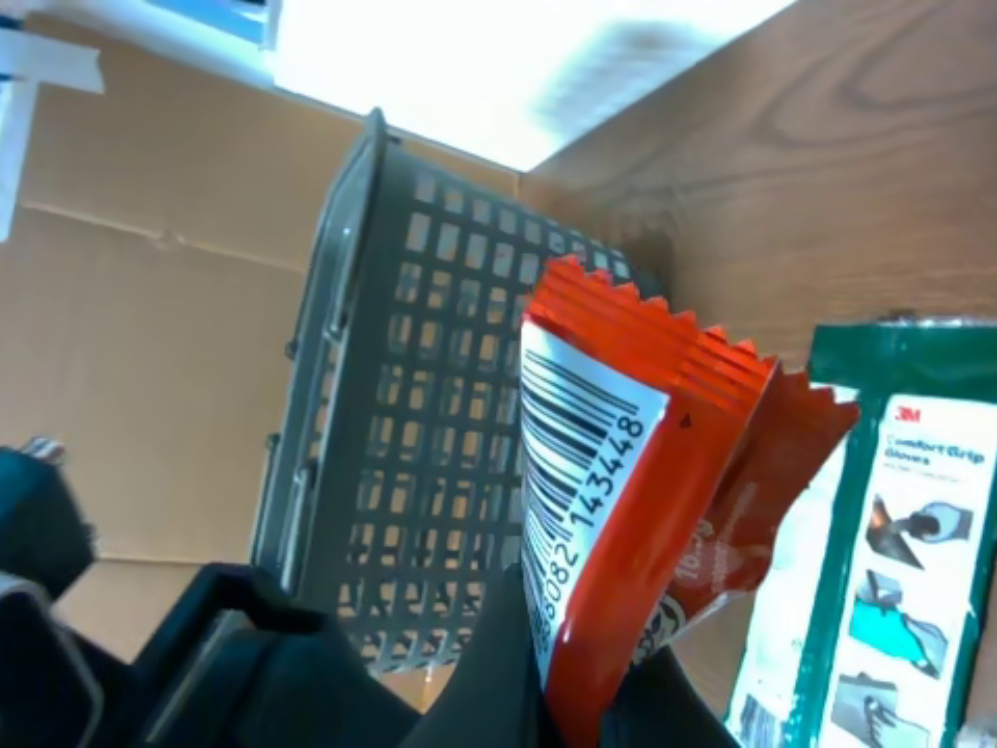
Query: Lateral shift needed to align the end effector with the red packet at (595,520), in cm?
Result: Roughly 0.4 centimetres right for the red packet at (595,520).
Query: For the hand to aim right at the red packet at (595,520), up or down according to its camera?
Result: Up, in the image.
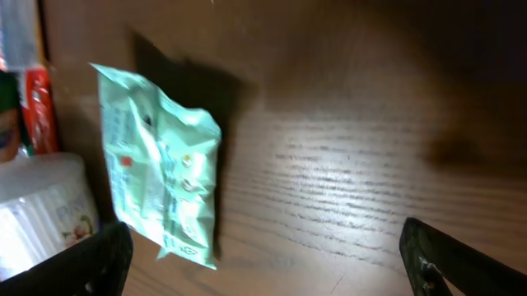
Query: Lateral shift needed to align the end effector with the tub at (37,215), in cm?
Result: Roughly 15.5 centimetres left for the tub at (37,215).
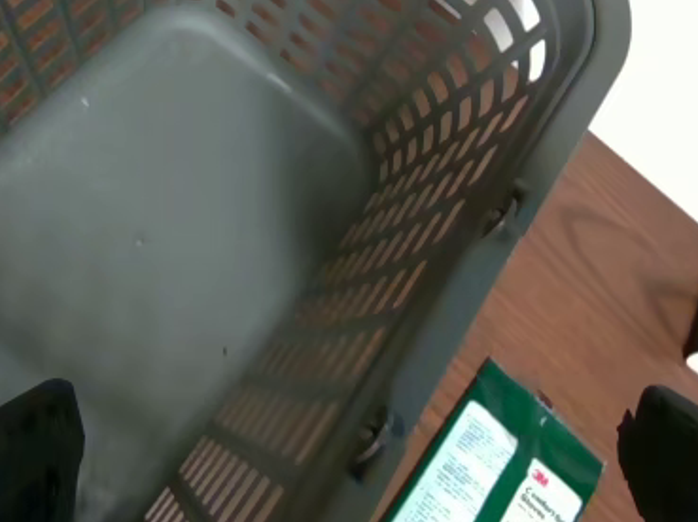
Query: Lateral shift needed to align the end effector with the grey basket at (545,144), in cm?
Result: Roughly 7.6 centimetres right for the grey basket at (545,144).
